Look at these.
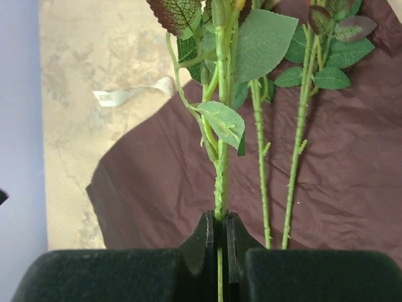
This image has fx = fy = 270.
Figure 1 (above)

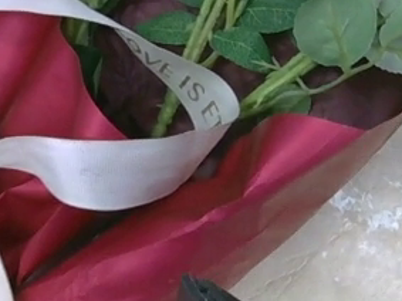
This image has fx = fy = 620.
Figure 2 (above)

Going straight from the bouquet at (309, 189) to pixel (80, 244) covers 91 millimetres.
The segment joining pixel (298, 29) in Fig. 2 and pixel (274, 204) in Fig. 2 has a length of 75 millimetres.
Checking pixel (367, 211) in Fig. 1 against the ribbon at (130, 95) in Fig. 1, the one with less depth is pixel (367, 211) in Fig. 1.
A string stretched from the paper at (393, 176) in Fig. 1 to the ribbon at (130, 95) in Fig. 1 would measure 353 millimetres.
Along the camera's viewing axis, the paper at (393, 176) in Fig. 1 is 205 millimetres out.
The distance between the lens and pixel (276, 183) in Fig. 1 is 276 millimetres.
